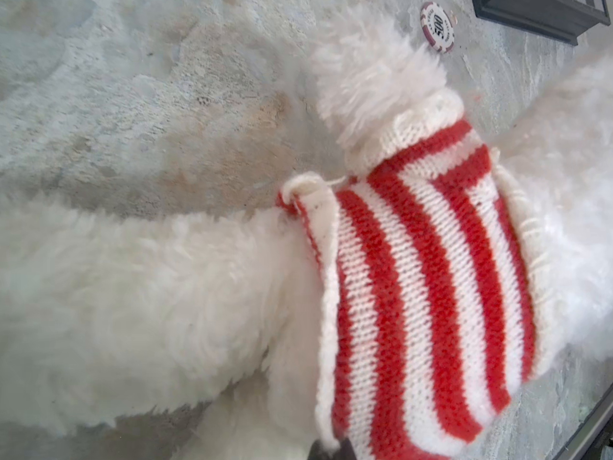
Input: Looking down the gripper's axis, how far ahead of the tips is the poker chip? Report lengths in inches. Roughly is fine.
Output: 11
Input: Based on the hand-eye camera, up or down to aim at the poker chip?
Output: up
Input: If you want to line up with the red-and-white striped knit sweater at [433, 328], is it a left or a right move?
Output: right
